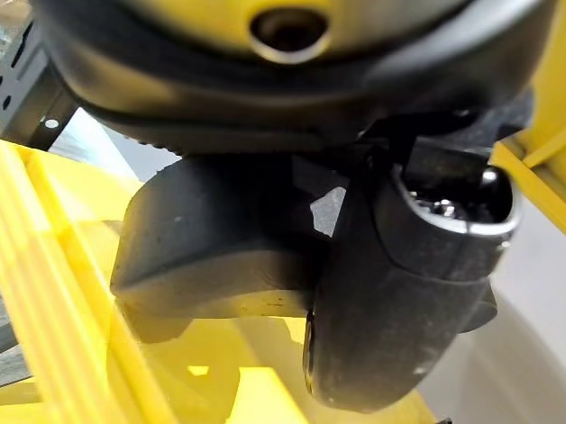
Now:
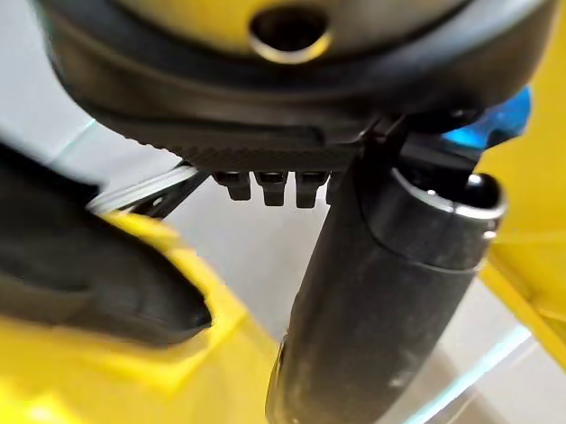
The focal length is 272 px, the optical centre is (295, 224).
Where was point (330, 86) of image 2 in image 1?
on the gripper
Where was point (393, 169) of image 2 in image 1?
on the gripper
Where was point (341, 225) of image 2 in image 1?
on the gripper
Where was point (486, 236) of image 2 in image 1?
on the gripper
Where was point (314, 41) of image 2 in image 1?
on the gripper
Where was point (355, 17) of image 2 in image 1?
on the gripper
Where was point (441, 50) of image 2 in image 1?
on the gripper
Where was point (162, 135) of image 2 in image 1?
on the gripper
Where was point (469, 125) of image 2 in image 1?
on the gripper
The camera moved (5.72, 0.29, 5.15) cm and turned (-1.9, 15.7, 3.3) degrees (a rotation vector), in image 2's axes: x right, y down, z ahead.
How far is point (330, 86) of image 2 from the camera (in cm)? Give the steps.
In image 1: it moves with the camera, so can't triangulate
Depth ≈ 5.0 cm
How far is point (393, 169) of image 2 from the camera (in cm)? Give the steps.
In image 1: it moves with the camera, so can't triangulate
Depth ≈ 5.4 cm
